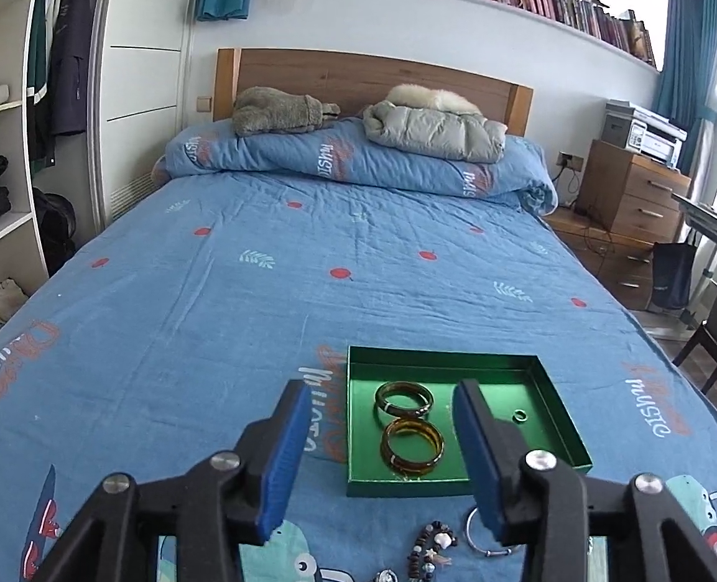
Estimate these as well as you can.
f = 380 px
[request] Compared with pixel 130,165, is pixel 324,332 closer to the camera?
A) No B) Yes
[reply] B) Yes
[request] Check if pixel 594,60 is closer to camera than pixel 523,268.
A) Yes B) No
[reply] B) No
[request] What's the distance to pixel 208,21 from the camera position?
A) 1.00 meters B) 1.47 meters C) 0.67 meters
[reply] B) 1.47 meters
[request] Looking at this photo, what's the depth of pixel 337,154?
A) 2.55 meters B) 4.92 meters C) 1.32 meters
[reply] C) 1.32 meters
[request] What's the z-distance of pixel 161,68 from the camera?
A) 1.40 meters B) 2.13 meters
[reply] A) 1.40 meters
